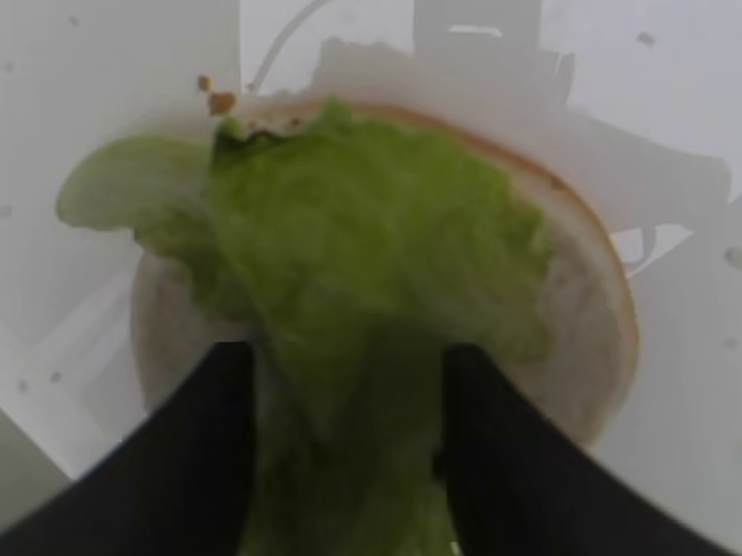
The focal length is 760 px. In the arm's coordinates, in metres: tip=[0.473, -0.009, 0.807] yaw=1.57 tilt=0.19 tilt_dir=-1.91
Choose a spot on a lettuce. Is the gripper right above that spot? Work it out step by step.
Lettuce: pixel (364, 247)
Going straight down, the gripper lands at: (350, 404)
Error right in the picture ≈ 0.002 m
Error up in the picture ≈ 0.028 m
Picture right, in the arm's axes = (cos(yaw), sin(yaw)) = (cos(1.57), sin(1.57)) = (0.001, 1.000)
Picture up, in the arm's axes = (-sin(yaw), cos(yaw)) = (-1.000, 0.001)
Move = error right × picture right + error up × picture up = 0.002 × (0.001, 1.000) + 0.028 × (-1.000, 0.001) = (-0.028, 0.002) m
Goal = tip + move = (0.473, -0.009) + (-0.028, 0.002) = (0.445, -0.007) m
Distance to move = √((-0.028)² + 0.002²) = 0.028 m
Lined up (within 0.02 m)? 0.028 ≥ 0.02, so no
